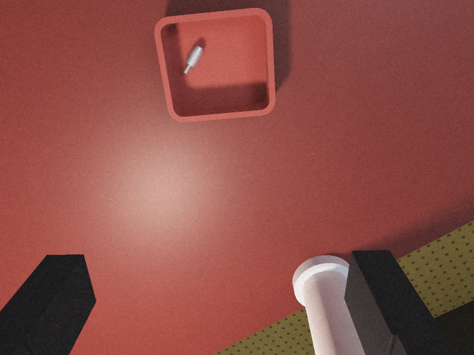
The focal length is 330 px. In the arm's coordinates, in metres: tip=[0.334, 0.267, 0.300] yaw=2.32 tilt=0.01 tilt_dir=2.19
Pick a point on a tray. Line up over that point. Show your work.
Tray: at (220, 65)
Where the gripper would land: (229, 114)
Offset right in the picture: about -0.009 m
Offset up in the picture: about 0.046 m
Picture right, in the arm's axes = (cos(yaw), sin(yaw)) = (cos(2.32), sin(2.32)) = (-0.681, 0.732)
Picture up, in the arm's axes = (-sin(yaw), cos(yaw)) = (-0.732, -0.681)
Move = offset right * picture right + offset up * picture up = -0.009 * (-0.681, 0.732) + 0.046 * (-0.732, -0.681) = (-0.028, -0.038) m
Target = tip + move = (0.334, 0.267) + (-0.028, -0.038) = (0.306, 0.229) m
Length of the move = sqrt((-0.028)^2 + (-0.038)^2) = 0.047 m
Lined up to begin with (within 0.02 m)? 0.047 >= 0.02, so no
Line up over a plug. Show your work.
Plug: at (193, 58)
Where the gripper would land: (229, 114)
Offset right in the picture: about -0.037 m
Offset up in the picture: about 0.055 m
Picture right, in the arm's axes = (cos(yaw), sin(yaw)) = (cos(2.32), sin(2.32)) = (-0.681, 0.732)
Picture up, in the arm's axes = (-sin(yaw), cos(yaw)) = (-0.732, -0.681)
Move = offset right * picture right + offset up * picture up = -0.037 * (-0.681, 0.732) + 0.055 * (-0.732, -0.681) = (-0.015, -0.065) m
Target = tip + move = (0.334, 0.267) + (-0.015, -0.065) = (0.319, 0.202) m
Length of the move = sqrt((-0.015)^2 + (-0.065)^2) = 0.067 m
Lined up to begin with (within 0.02 m)? 0.067 >= 0.02, so no
